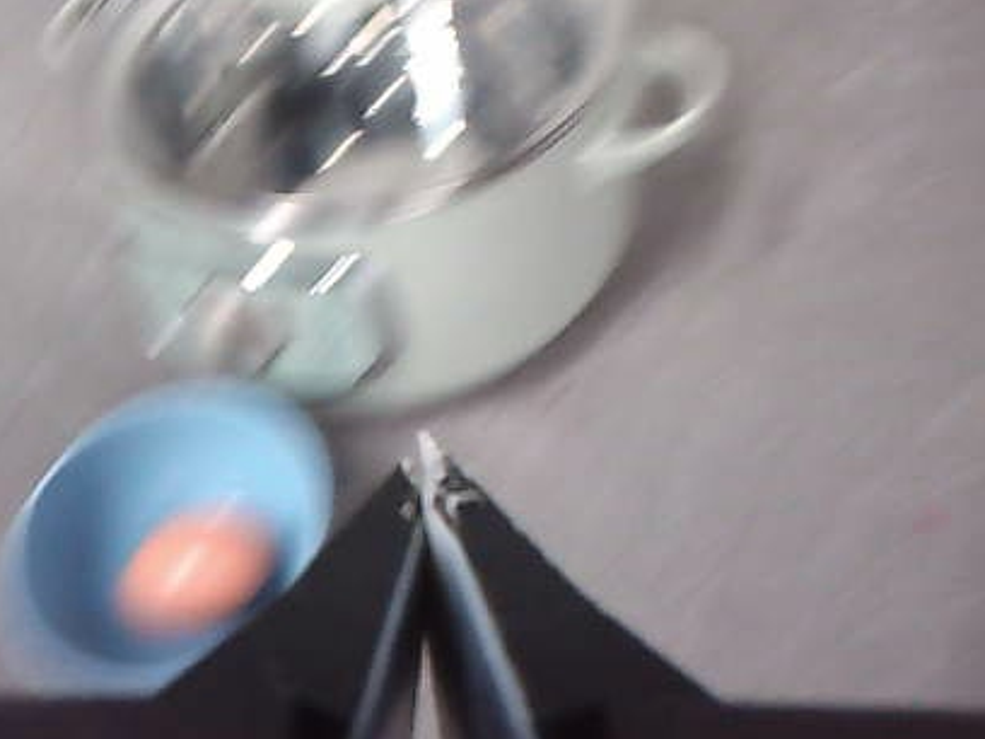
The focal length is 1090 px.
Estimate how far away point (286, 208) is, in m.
0.403
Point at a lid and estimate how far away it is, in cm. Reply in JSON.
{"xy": [252, 63], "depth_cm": 53.5}
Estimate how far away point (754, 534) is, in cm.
44.0
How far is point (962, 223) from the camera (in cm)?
53.3
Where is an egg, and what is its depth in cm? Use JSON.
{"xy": [208, 559], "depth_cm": 41.9}
